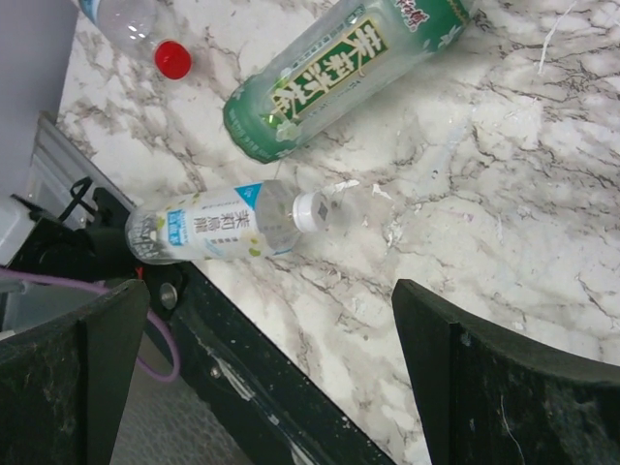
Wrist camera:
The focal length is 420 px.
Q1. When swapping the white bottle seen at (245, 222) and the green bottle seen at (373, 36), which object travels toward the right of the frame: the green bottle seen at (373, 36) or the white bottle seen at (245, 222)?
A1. the white bottle

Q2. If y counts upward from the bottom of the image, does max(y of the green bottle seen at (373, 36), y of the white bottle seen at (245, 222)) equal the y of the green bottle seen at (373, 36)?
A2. yes

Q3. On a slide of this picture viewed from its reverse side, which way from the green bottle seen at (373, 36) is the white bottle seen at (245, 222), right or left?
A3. right

